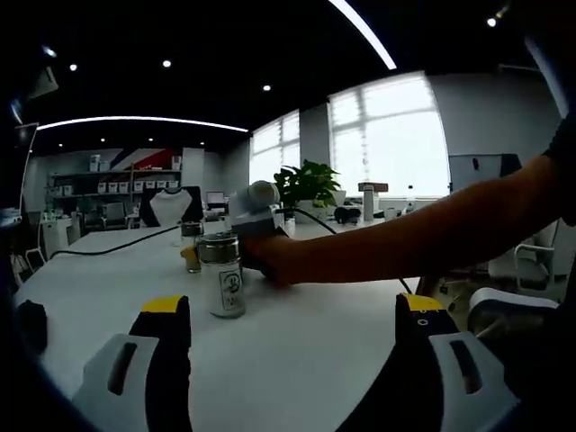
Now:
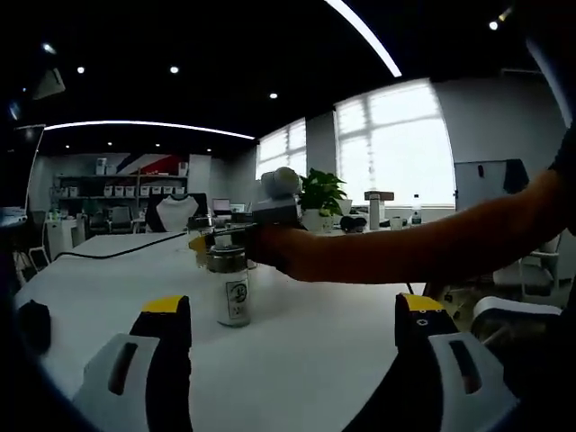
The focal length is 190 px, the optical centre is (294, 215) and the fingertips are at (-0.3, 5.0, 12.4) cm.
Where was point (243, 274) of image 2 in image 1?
[236, 263]
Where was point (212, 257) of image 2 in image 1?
[205, 247]
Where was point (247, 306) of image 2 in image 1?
[241, 296]
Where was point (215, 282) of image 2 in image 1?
[208, 272]
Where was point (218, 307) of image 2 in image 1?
[211, 298]
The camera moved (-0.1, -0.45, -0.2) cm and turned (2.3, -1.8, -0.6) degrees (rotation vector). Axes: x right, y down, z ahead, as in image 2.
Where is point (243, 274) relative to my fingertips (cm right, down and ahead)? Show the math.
Match in image 1: (236, 263)
Lens distortion: small
Corrected for the turn = (236, 263) rotated by (-2.3, 1.8, 0.6) degrees = (241, 270)
Shift in y = 270 − 274 = -4 px, too small to triangulate
Estimated depth ≈ 18.0 cm
Right of the camera ≈ -5.1 cm
Down from the camera ≈ 6.0 cm
Offset = (right, down, depth) − fingertips = (-5.1, 6.0, 18.0) − (-0.3, 5.0, 12.4) = (-4.8, 1.0, 5.6) cm
If I closed now, would that point be between the fingertips? no
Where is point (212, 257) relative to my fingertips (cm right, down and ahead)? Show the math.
Match in image 1: (205, 247)
Lens distortion: small
Corrected for the turn = (205, 247) rotated by (-2.3, 1.8, 0.6) degrees = (211, 253)
Shift in y = 253 − 257 = -4 px, too small to triangulate
Estimated depth ≈ 16.9 cm
Right of the camera ≈ -7.9 cm
Down from the camera ≈ 4.2 cm
Offset = (right, down, depth) − fingertips = (-7.9, 4.2, 16.9) − (-0.3, 5.0, 12.4) = (-7.6, -0.8, 4.5) cm
If I closed now, would that point be between the fingertips? no
